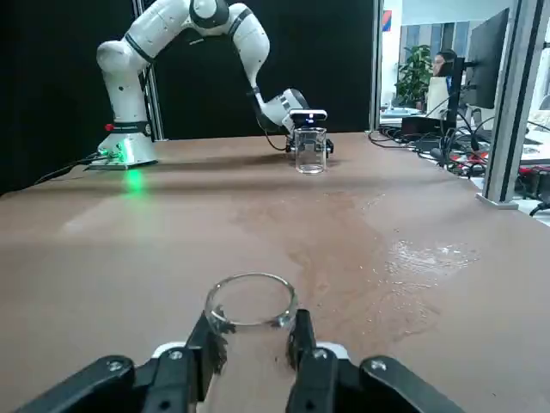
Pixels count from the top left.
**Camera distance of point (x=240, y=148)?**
Point (x=240, y=148) sits 143.3 cm from the camera.

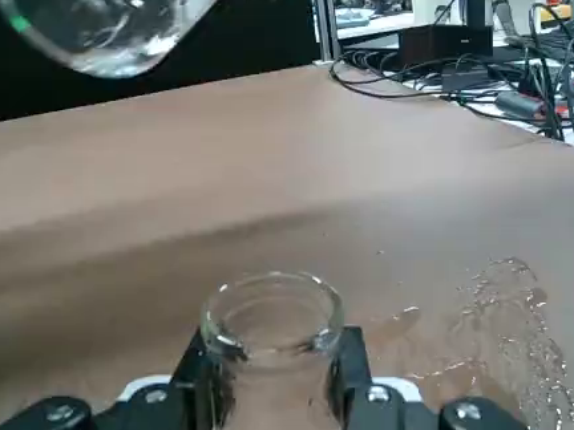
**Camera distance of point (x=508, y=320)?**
Point (x=508, y=320) sits 33.3 cm from the camera.

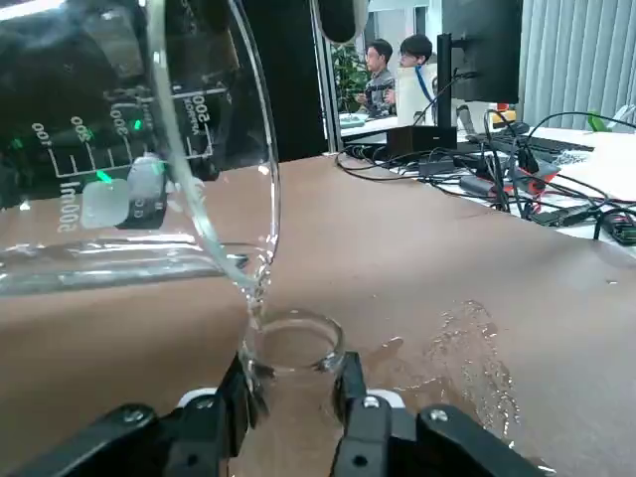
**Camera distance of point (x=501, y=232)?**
Point (x=501, y=232) sits 55.1 cm from the camera.

